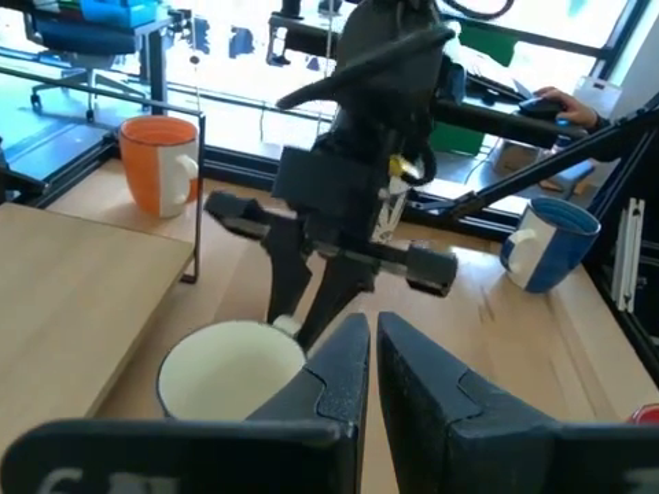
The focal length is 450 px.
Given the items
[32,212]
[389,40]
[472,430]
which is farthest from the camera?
[32,212]

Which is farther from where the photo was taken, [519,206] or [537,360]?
[519,206]

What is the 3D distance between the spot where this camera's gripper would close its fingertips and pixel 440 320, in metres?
0.402

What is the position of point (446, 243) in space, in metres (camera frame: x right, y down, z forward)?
(0.166, -0.005, 0.630)

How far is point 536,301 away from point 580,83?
3.044 metres

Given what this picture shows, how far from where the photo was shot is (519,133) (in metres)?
1.039

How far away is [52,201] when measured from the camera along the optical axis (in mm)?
527

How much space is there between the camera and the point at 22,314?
330 millimetres

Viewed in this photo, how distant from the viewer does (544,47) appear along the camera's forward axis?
10.154 feet

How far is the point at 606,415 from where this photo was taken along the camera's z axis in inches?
16.70

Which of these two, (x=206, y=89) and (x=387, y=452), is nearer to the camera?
(x=387, y=452)

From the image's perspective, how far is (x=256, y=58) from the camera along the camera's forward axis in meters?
3.042

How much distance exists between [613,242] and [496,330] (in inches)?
10.71

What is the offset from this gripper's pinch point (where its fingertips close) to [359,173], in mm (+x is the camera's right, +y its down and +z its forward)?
(8, -64, 159)

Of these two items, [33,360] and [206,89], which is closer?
[33,360]

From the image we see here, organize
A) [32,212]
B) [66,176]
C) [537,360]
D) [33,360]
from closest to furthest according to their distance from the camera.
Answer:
[33,360] → [32,212] → [537,360] → [66,176]

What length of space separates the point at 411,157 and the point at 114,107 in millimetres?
3071

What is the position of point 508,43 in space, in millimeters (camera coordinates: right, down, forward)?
(1246, -1417, 3087)

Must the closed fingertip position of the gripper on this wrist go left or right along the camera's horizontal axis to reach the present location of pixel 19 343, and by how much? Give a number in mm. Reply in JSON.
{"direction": "left", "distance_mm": 229}

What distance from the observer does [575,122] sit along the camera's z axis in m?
1.036

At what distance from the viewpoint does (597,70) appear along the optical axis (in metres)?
3.126

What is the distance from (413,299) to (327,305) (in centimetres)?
23.5

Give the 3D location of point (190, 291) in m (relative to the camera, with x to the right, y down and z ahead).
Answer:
(-0.142, 0.046, 0.452)

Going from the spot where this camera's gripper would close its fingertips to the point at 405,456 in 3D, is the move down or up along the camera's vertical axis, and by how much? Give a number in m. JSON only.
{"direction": "down", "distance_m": 0.017}

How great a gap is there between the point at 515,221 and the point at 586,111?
0.518 metres

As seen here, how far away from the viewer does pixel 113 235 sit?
428 millimetres

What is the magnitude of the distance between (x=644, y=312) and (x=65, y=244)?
0.791 metres
